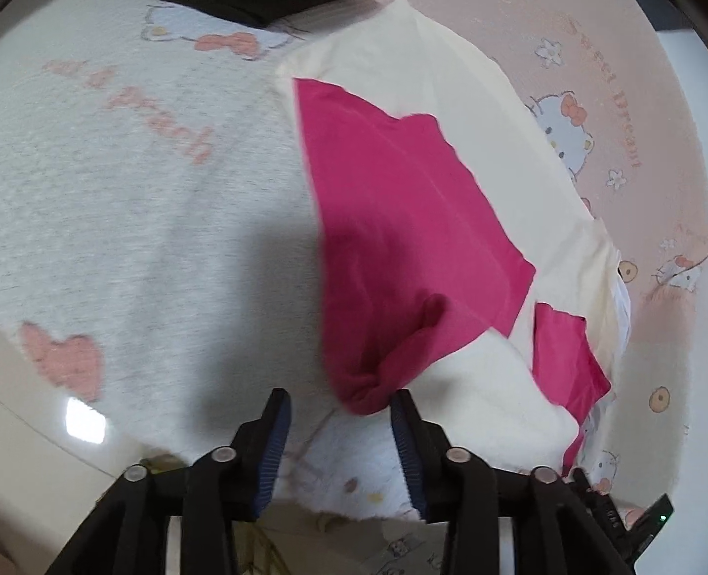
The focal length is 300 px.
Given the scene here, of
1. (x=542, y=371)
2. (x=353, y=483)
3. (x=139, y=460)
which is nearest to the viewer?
(x=139, y=460)

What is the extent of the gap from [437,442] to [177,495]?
75 millimetres

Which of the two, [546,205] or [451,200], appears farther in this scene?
[546,205]

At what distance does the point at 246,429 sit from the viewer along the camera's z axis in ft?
0.268

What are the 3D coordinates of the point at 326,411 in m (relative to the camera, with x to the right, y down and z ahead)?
(-0.012, 0.055, 0.126)

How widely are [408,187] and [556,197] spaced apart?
0.313 m

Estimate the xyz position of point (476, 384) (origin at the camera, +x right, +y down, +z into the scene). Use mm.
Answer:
(68, 52, 152)

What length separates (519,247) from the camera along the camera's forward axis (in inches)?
9.73

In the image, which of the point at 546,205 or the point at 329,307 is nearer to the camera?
the point at 329,307

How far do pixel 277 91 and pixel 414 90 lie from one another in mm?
124

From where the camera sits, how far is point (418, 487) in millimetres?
66

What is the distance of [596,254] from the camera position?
39.8 cm

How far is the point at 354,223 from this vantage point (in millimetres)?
149

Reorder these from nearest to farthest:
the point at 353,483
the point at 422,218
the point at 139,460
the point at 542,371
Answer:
the point at 139,460 → the point at 353,483 → the point at 422,218 → the point at 542,371

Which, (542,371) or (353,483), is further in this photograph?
(542,371)

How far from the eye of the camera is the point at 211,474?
0.193 ft

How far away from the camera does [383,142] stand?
0.553 feet

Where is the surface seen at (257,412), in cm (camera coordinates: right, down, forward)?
(-3.9, 5.0, 11.1)

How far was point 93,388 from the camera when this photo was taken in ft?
0.255

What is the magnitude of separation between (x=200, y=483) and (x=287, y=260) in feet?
0.314

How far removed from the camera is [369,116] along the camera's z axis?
0.556 ft

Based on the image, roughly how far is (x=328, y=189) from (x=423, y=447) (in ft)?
0.402

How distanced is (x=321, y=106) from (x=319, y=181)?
0.051m
